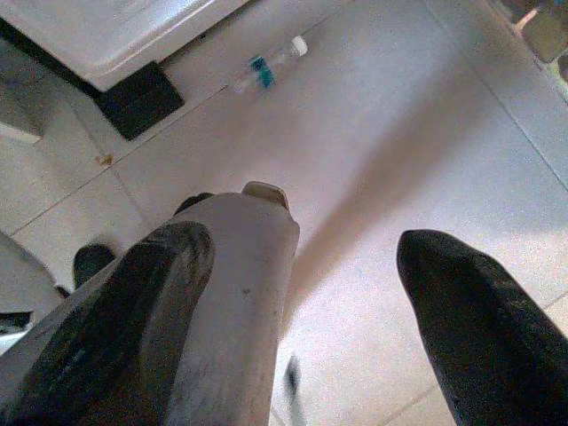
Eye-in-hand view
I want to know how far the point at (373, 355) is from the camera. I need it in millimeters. 598mm
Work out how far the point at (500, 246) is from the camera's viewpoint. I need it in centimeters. 59.2cm
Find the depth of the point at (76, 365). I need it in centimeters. 5.6cm
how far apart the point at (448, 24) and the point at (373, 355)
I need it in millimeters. 565mm
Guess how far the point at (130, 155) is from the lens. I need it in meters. 0.588m
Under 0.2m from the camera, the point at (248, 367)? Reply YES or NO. YES
